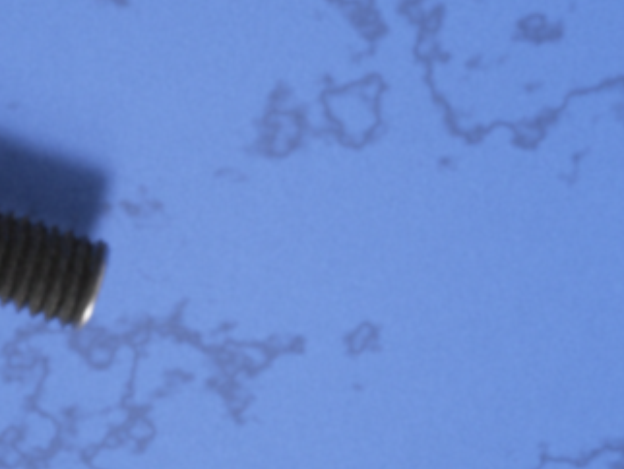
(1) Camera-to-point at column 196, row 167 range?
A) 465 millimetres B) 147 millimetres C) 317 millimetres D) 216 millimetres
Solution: D
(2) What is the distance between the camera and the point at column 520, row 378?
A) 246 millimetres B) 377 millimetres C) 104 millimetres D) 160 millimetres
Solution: A
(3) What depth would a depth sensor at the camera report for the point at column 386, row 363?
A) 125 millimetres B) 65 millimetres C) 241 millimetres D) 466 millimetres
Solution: C
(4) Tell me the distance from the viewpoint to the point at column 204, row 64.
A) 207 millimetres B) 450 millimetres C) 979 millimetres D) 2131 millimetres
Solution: A
